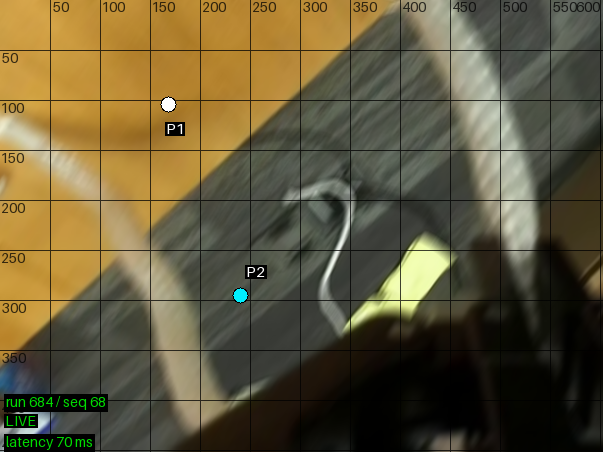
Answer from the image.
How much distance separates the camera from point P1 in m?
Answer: 0.39
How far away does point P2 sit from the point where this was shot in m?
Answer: 1.64
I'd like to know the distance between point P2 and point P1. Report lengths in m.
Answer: 1.27
